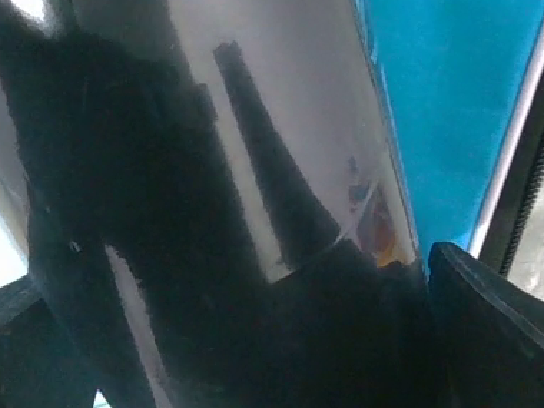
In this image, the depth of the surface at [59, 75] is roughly 74 millimetres.
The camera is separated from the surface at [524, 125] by 144 millimetres.
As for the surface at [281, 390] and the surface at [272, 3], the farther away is the surface at [281, 390].
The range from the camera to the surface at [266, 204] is 86 millimetres.
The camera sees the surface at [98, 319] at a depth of 94 millimetres.
